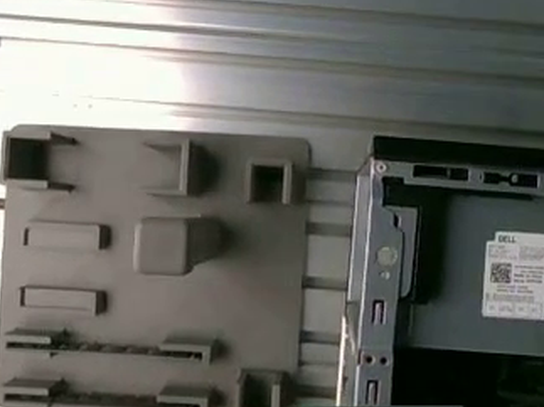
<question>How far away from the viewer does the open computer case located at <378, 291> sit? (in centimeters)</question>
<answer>Roughly 31.1 centimeters.</answer>
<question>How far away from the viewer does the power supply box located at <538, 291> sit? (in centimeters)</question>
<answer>Roughly 32.0 centimeters.</answer>
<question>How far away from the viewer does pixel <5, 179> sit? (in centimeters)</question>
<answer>Roughly 46.1 centimeters.</answer>
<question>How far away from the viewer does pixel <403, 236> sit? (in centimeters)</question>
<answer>Roughly 31.2 centimeters.</answer>
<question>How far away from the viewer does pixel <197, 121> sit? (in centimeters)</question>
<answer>Roughly 49.7 centimeters.</answer>
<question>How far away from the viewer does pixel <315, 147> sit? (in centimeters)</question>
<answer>Roughly 48.8 centimeters.</answer>
